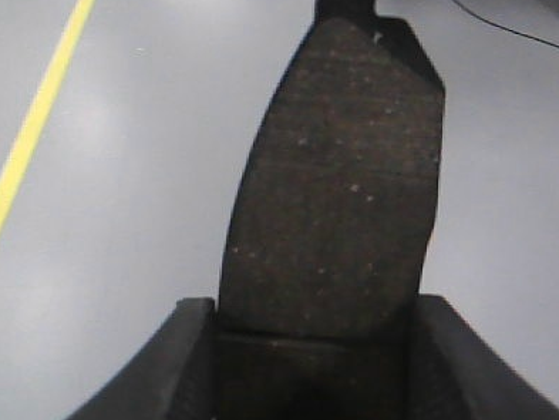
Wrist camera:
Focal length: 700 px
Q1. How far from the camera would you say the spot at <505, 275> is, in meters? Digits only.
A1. 1.571

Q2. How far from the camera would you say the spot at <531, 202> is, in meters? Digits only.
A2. 1.773

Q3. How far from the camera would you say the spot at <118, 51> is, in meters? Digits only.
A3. 2.398

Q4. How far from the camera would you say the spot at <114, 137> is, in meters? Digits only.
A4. 1.988

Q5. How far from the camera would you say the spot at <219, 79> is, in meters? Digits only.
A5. 2.264

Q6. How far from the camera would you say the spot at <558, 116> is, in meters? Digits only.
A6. 2.094

